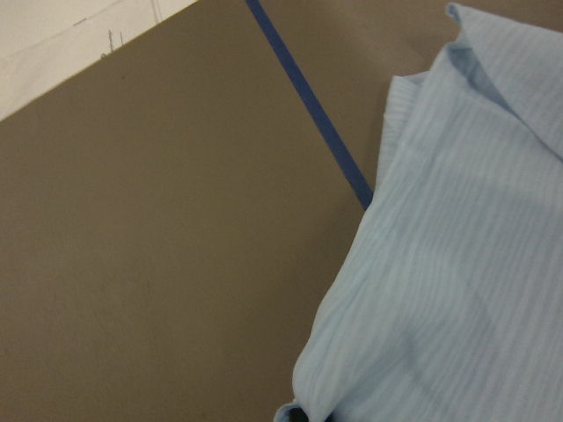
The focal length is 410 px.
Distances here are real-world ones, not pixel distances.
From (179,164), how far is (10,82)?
464 mm

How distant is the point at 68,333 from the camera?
0.285 m

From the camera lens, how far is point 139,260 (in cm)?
29.0

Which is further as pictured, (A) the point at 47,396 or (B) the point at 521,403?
(A) the point at 47,396

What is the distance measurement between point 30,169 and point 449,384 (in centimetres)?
36.8

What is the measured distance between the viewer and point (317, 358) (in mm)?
199

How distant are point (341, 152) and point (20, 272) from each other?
0.264m

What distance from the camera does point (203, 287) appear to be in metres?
0.267

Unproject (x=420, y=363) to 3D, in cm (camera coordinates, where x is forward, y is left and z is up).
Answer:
(20.5, -7.0, -7.5)

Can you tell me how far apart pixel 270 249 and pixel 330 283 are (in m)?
0.045

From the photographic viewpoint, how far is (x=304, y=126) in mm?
290

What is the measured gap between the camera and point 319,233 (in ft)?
0.840

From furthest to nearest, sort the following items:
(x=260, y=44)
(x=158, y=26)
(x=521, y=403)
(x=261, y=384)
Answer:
(x=158, y=26) > (x=260, y=44) > (x=261, y=384) > (x=521, y=403)

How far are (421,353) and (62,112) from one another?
1.194ft

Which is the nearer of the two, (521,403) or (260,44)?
(521,403)

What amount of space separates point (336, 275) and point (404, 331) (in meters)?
0.052

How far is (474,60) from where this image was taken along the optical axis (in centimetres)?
26.4

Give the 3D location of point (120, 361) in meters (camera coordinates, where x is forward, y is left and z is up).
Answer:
(0.265, 0.105, -0.096)

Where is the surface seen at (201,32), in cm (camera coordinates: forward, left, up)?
(36.1, 7.1, 16.0)

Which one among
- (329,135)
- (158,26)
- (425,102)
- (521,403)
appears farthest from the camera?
(158,26)

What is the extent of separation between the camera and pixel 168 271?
280mm

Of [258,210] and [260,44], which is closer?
[258,210]

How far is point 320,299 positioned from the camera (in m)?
0.240
